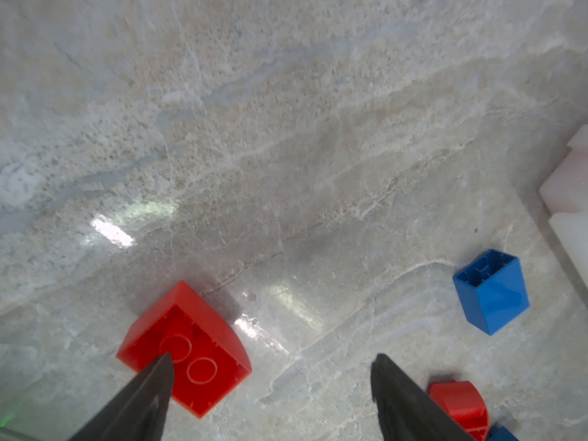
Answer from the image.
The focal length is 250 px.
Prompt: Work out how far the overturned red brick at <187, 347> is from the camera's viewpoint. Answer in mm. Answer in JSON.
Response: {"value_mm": 98}

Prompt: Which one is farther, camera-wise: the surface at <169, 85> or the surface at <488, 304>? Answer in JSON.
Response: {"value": "surface at <488, 304>"}

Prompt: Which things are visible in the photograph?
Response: Red and blue toy bricks, a partly visible white object and dark gripper fingers are visible on a grey, stone-patterned surface.

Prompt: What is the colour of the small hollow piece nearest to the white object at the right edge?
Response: The small hollow piece is blue.

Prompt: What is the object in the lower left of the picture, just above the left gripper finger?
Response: An overturned toy building brick.

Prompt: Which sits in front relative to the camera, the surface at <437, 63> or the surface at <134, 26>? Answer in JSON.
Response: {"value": "surface at <134, 26>"}

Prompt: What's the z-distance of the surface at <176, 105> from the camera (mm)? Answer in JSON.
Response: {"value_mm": 98}

